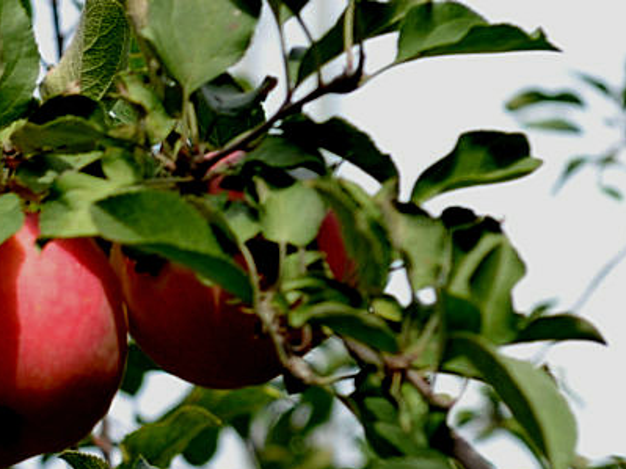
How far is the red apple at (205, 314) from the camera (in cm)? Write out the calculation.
Endpoints: (127, 316), (352, 279)
Actual size ≈ 6.8 cm
Apparent size = sqrt((352 - 127)^2 + (316 - 279)^2) = 228 px
Focal length ≈ 3230 px
Depth = focal length * actual size / apparent size = 3230 * 6.8 / 228 = 96.3 cm
